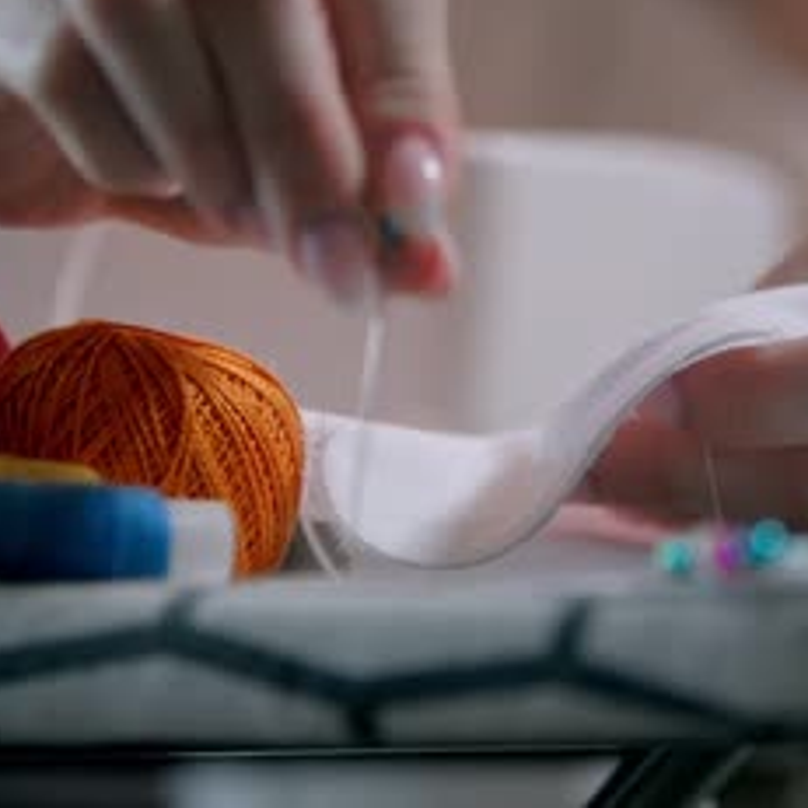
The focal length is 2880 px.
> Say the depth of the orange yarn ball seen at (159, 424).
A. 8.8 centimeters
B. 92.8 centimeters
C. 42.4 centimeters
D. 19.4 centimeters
C
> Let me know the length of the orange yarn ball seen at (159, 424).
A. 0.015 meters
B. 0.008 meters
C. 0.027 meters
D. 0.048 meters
D
